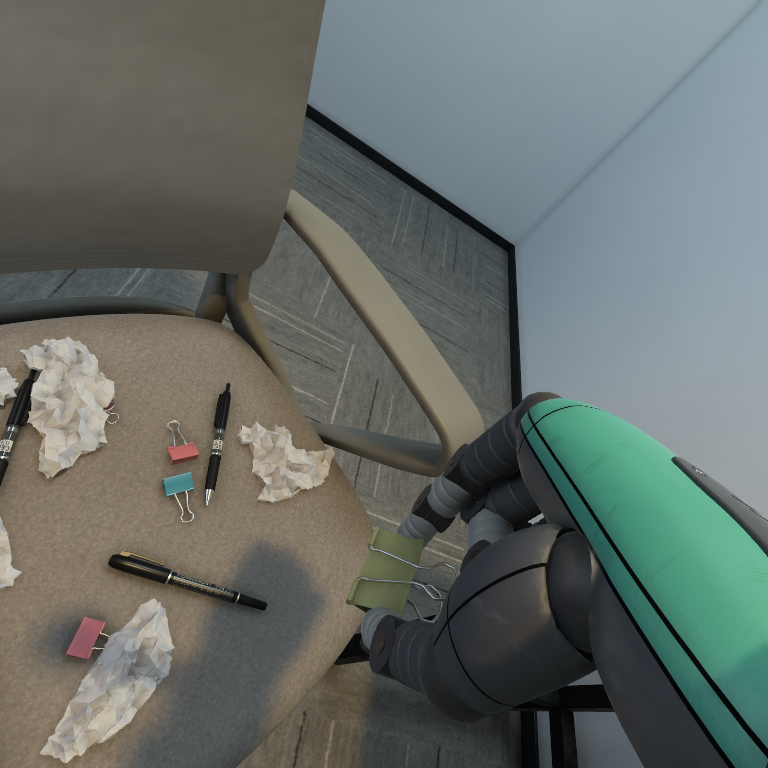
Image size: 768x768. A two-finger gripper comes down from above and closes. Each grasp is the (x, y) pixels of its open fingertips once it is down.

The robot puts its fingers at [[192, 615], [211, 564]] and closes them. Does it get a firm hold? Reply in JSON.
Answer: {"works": true}

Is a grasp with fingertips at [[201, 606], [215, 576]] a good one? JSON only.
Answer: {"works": true}

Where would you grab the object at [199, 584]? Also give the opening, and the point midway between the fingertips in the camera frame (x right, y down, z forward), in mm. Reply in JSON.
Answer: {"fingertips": [[182, 604], [198, 566]], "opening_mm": 32, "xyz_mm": [-170, 176, 405]}

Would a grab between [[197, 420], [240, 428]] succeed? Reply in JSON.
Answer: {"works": true}

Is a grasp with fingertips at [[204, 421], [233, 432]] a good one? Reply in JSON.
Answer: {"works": true}

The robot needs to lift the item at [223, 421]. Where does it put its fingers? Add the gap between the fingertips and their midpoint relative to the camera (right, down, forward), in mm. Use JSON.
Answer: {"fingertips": [[205, 426], [233, 428]], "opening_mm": 29, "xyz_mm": [-175, 47, 492]}

